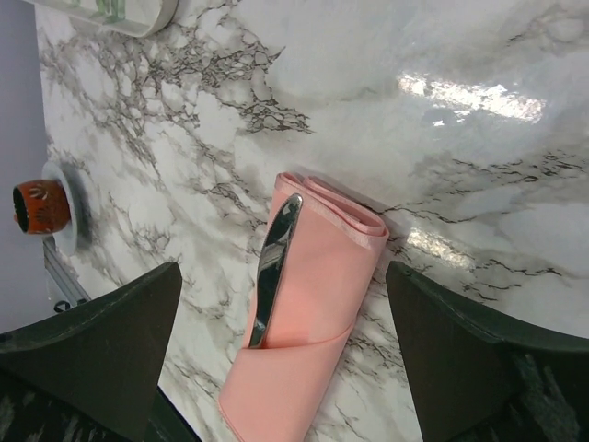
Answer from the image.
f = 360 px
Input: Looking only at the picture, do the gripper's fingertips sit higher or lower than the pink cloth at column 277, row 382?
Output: higher
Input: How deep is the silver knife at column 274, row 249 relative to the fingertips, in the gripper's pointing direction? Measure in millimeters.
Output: 67
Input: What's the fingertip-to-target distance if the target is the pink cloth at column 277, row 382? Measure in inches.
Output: 6.1
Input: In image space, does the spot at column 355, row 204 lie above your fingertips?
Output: yes
